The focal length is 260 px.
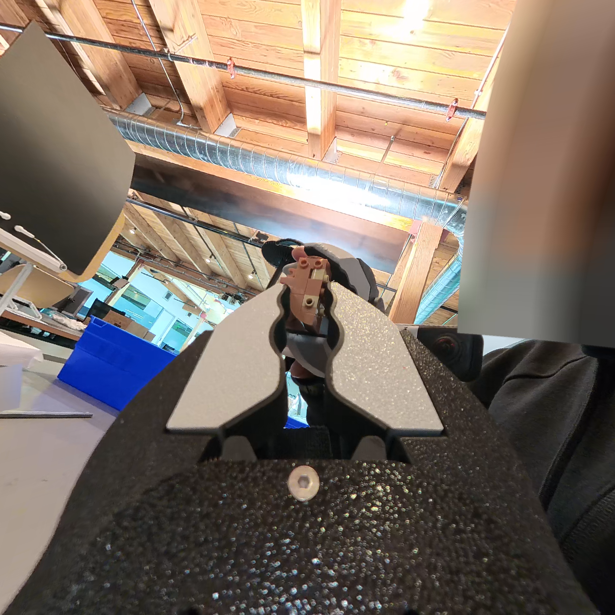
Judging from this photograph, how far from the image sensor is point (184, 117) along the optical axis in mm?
3152

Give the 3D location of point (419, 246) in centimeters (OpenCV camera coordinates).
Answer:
(98.0, -53.7, 226.0)

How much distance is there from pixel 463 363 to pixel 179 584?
0.704ft

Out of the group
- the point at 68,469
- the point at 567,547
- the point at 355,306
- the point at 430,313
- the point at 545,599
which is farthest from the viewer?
the point at 430,313

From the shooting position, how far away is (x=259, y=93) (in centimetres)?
255.0

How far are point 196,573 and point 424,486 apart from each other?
41 millimetres

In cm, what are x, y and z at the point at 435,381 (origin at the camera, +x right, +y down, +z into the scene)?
(3.7, 2.1, 7.5)

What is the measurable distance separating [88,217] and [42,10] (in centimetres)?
432.0

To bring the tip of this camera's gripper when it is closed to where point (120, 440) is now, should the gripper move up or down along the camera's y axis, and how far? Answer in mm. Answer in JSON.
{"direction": "down", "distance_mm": 41}

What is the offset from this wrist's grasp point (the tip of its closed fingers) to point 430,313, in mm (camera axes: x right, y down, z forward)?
(1549, 85, 3109)

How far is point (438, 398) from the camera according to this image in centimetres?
7.0

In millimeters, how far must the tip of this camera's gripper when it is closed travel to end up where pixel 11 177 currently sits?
655

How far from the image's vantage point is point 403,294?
6.853 feet

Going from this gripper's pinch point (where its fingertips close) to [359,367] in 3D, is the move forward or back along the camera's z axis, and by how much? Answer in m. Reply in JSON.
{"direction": "back", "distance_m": 0.064}

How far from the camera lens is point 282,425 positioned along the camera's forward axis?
3.03 inches

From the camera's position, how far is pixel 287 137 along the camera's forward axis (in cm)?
284.9

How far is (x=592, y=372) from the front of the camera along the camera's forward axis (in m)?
0.20

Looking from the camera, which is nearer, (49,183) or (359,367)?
(359,367)

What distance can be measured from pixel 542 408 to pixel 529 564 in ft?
0.80

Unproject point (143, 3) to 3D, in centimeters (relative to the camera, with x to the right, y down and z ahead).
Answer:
(-146.5, -272.2, 230.7)

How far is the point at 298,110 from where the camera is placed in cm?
255.2

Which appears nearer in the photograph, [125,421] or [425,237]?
[125,421]

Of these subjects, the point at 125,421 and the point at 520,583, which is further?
the point at 125,421

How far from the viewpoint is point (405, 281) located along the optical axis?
2.13 m

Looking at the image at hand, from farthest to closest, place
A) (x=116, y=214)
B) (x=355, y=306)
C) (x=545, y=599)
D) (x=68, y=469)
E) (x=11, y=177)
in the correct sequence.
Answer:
(x=116, y=214), (x=11, y=177), (x=68, y=469), (x=355, y=306), (x=545, y=599)

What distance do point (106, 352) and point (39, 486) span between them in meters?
0.28

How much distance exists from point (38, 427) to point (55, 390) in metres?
0.14
